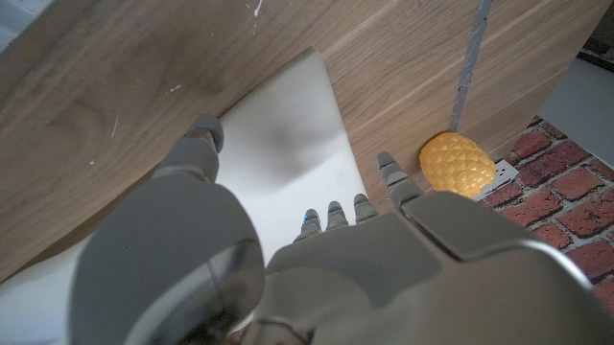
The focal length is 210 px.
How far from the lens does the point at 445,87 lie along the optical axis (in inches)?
10.86

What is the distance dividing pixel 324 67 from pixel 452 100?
8.71 inches

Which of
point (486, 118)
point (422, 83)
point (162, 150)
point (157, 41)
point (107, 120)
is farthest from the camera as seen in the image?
point (486, 118)

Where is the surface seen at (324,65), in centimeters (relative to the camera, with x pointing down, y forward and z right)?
(-9.1, 18.7, 2.0)

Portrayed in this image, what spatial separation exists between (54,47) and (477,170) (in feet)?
1.418

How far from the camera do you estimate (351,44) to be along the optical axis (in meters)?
0.186

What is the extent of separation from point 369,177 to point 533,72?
0.286 meters

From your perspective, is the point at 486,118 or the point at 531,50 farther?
the point at 486,118

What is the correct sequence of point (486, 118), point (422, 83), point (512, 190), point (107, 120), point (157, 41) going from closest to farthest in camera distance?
point (157, 41), point (107, 120), point (422, 83), point (486, 118), point (512, 190)

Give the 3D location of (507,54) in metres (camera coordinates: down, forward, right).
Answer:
(-0.147, 0.275, 0.264)

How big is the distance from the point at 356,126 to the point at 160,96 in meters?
0.200

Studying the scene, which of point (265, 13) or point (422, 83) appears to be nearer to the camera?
point (265, 13)

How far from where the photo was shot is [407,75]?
235mm

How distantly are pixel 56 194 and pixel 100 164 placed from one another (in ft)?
0.152

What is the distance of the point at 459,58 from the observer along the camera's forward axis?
0.247m

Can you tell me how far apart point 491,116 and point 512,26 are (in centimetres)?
17.5

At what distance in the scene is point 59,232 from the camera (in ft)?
0.679

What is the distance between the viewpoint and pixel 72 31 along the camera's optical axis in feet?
0.390

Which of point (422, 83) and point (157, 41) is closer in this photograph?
point (157, 41)

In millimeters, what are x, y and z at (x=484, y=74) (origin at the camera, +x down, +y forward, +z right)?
(-128, 286, 244)

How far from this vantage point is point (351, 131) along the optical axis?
0.265 meters

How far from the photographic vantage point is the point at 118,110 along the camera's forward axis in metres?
0.155

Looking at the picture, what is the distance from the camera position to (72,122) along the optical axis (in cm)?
14.9
